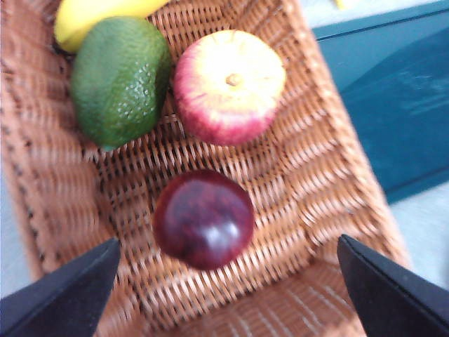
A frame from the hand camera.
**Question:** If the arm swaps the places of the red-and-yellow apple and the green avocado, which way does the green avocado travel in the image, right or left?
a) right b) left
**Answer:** a) right

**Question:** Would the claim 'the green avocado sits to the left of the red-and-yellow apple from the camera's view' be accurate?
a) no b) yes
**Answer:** b) yes

